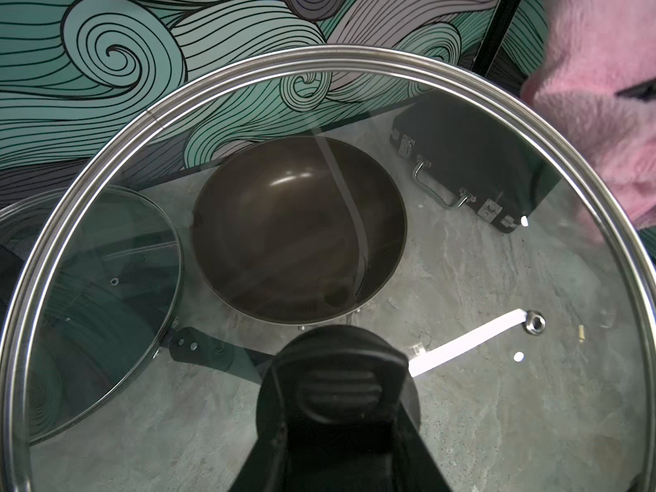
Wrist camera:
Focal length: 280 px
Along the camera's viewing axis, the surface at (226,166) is 44 centimeters out.
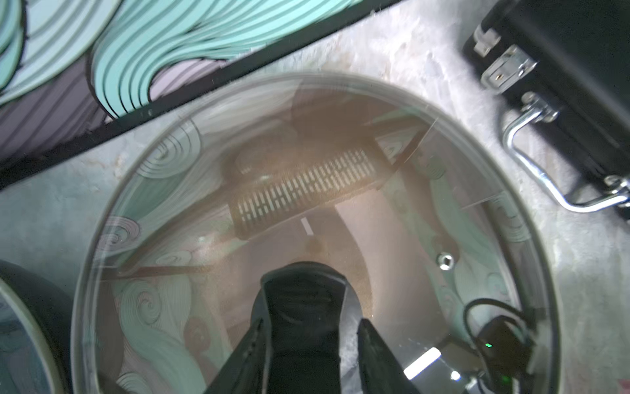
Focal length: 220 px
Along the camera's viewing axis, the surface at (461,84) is 26 centimeters out.
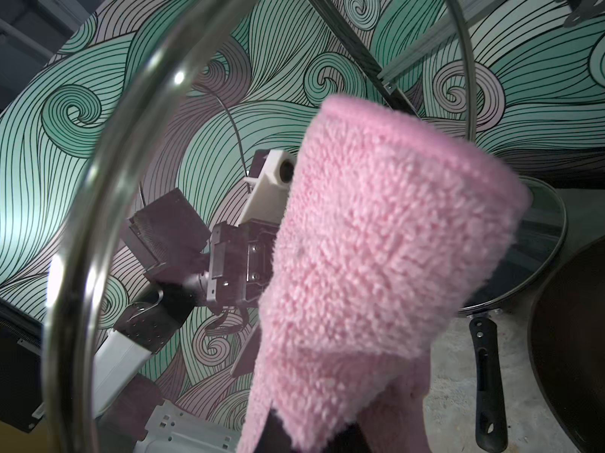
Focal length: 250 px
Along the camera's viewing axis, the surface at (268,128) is 68 centimeters out.
